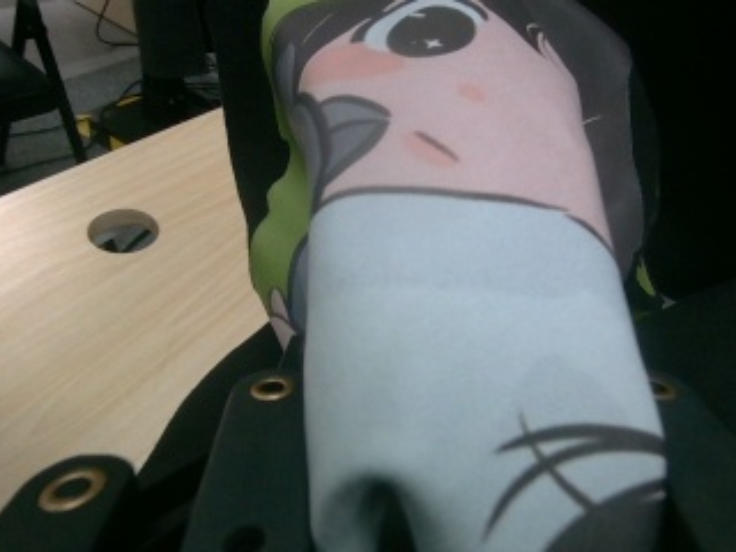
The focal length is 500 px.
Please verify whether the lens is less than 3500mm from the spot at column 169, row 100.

Yes

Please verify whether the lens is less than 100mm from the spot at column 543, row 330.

Yes

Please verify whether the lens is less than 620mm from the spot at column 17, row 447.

Yes

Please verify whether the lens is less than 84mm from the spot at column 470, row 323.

Yes

